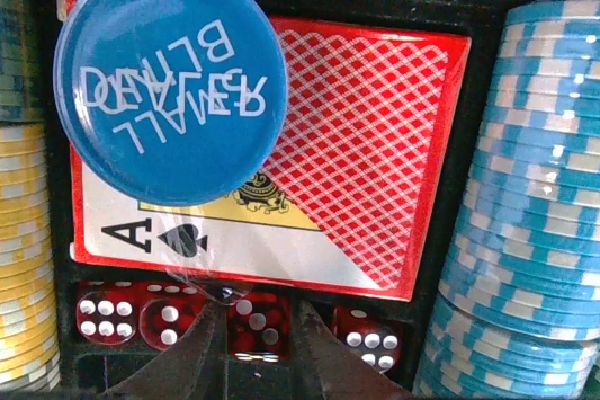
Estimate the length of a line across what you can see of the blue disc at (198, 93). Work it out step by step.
Real span ≈ 5.0 cm
Edges: (53, 93), (286, 93)
Span in the image = 286 - 53 = 233 px
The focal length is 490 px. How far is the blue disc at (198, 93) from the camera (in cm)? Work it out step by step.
Distance from the camera = focal length * real span / span in the image = 490 * 5.0 / 233 = 10.5 cm
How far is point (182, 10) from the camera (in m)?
0.098
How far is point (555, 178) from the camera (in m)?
0.096
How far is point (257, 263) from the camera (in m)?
0.127
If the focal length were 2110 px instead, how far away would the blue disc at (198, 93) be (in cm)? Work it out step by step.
Distance from the camera = focal length * real span / span in the image = 2110 * 5.0 / 233 = 45.3 cm
